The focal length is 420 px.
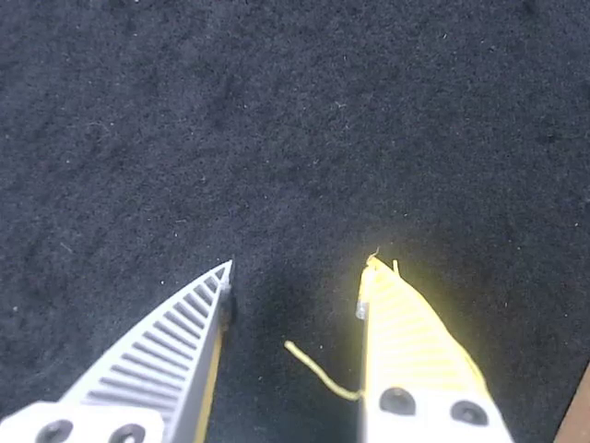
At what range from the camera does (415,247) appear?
161mm

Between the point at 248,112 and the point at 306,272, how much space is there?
0.066 m

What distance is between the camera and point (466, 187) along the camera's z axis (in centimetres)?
16.8

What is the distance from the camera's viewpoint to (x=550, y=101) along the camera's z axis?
18.1 cm

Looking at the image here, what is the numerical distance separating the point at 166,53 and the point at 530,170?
155 millimetres

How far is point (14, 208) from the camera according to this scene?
14.8cm

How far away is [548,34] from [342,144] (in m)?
0.112

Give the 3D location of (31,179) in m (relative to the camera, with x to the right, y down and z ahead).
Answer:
(-0.091, -0.013, 0.151)

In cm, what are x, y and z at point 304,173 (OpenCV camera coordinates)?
(0.8, -1.6, 16.2)

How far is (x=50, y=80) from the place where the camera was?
0.159 meters

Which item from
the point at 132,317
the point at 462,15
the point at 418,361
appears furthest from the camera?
the point at 462,15

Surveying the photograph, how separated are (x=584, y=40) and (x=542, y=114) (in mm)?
48

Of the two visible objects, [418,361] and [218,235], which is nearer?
[418,361]

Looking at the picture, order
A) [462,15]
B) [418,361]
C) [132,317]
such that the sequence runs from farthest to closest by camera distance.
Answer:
[462,15]
[132,317]
[418,361]

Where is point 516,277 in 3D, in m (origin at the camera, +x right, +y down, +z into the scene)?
(0.090, 0.024, 0.164)

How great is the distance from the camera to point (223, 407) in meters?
0.142

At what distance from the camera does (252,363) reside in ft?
0.479

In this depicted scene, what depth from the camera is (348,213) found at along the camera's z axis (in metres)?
0.161

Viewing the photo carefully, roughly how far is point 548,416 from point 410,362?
104 mm

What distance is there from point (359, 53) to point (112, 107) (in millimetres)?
101

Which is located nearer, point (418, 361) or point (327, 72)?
point (418, 361)

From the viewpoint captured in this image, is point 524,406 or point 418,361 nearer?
point 418,361

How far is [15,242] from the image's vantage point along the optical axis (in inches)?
5.74
